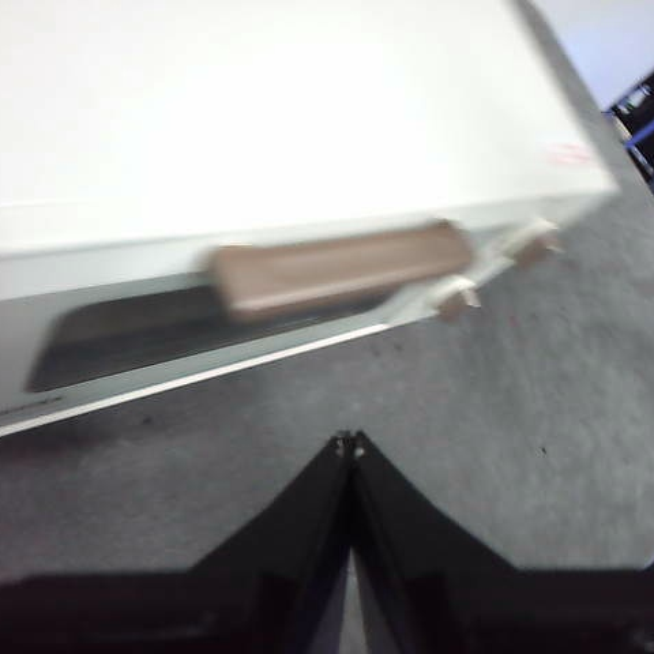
Width-wise, the beige handle comes in at 0.025 m.
Relative to the camera, the beige handle sits at a depth of 0.209 m.
